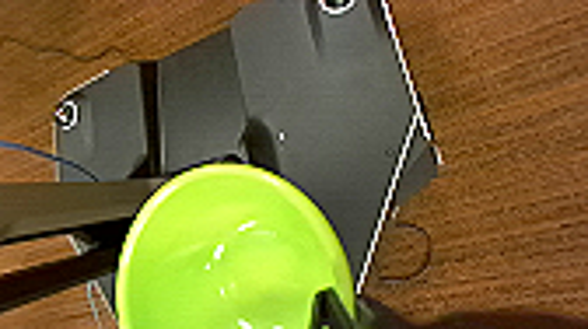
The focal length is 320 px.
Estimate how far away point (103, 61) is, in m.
0.888
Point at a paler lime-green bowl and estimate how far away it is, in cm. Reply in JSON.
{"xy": [232, 253], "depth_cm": 17.3}
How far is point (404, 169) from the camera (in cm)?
39.0
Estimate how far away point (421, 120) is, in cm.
38.7
